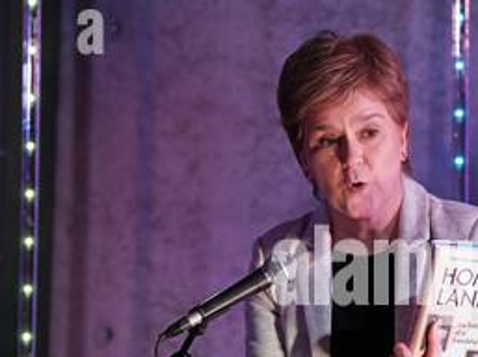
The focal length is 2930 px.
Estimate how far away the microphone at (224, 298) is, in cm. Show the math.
Edge pixels: (164, 338), (288, 261)
Actual span across the view ≈ 29.8 cm
Apparent span = √((288 - 164)² + (338 - 261)²) = 146 px
Distance = focal length × actual span / apparent span = 2930 × 29.8 / 146 = 598.0 cm
